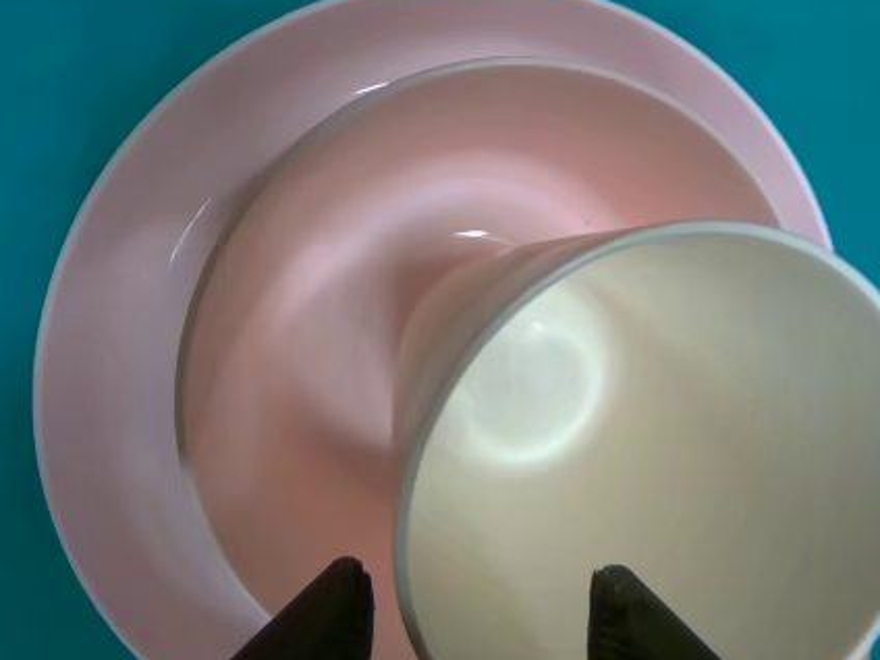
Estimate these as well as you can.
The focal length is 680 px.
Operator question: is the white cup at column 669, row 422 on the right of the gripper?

Yep.

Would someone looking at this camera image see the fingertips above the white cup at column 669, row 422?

Nope.

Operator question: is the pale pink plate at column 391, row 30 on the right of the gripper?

Nope.

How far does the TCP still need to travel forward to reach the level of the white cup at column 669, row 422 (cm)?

5.2 cm.

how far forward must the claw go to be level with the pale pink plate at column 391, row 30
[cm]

7.9 cm.

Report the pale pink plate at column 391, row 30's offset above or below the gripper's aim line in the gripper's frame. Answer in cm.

7.1 cm up.

